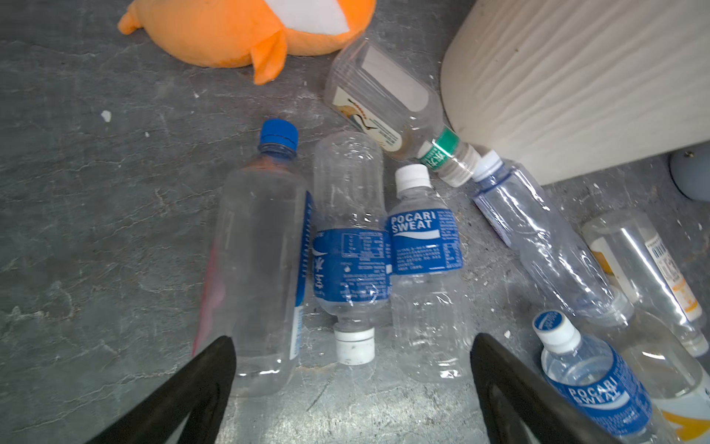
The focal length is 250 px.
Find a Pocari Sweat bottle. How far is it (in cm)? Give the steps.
Position in the image: (351, 249)
Edges: (312, 249), (390, 247)
Size in the image = sqrt((390 - 312)**2 + (249 - 247)**2) = 78 px
Real size ~ 5.9 cm
Distance = focal length * real size / size in the image = 250 * 5.9 / 78 = 18.9 cm
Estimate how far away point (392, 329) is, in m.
0.233
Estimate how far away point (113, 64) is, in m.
0.222
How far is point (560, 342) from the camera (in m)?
0.225
